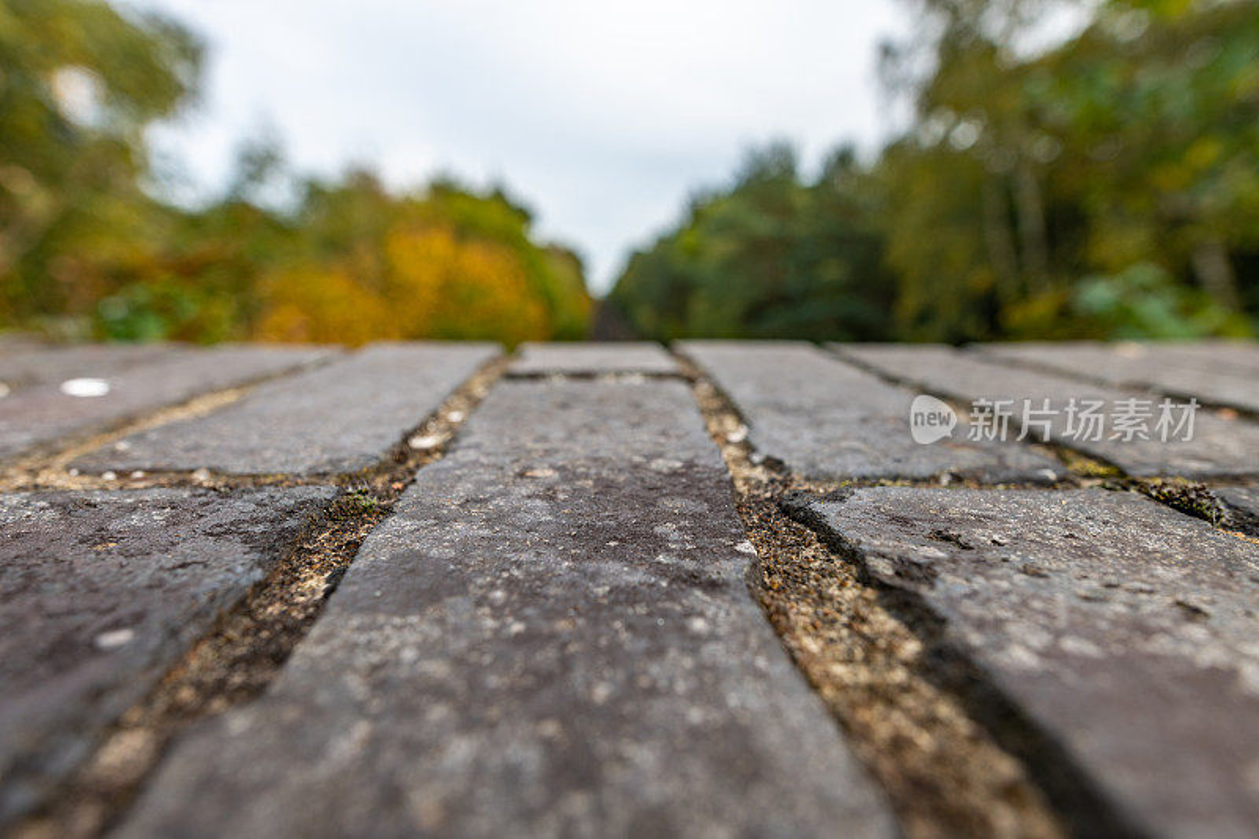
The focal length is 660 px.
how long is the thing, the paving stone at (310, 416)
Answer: 8.3 in.
